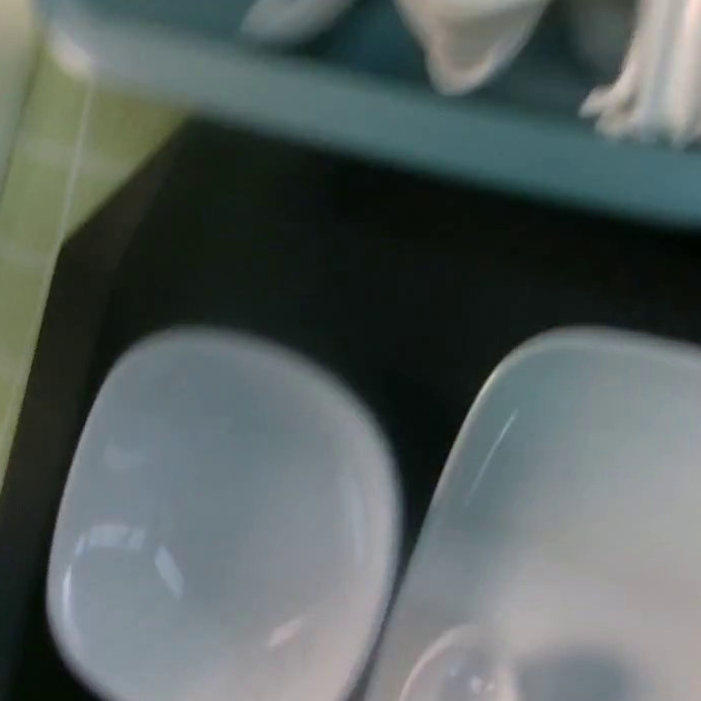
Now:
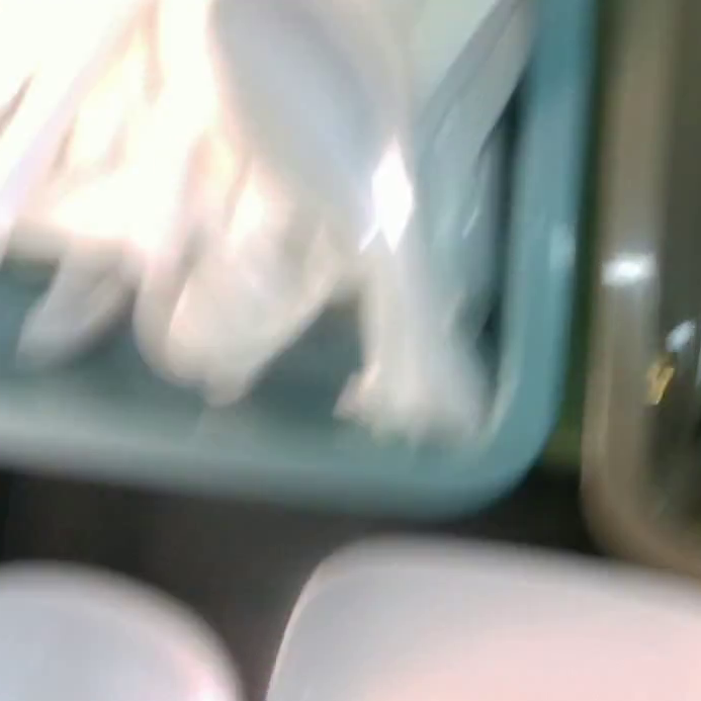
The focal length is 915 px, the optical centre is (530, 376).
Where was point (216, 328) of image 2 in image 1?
out of view
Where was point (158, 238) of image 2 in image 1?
out of view
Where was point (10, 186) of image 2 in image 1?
out of view
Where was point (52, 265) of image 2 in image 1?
out of view
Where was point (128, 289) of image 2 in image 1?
out of view
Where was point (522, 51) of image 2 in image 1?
out of view
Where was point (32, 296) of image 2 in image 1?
out of view
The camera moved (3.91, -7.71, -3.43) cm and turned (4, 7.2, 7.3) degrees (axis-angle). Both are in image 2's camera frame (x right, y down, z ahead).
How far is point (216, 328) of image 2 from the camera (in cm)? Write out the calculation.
Match in image 1: out of view, so can't triangulate
Depth by eye ~ 27.6 cm
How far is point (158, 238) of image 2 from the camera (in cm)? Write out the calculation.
Match in image 1: out of view, so can't triangulate
Depth by eye ~ 26.4 cm
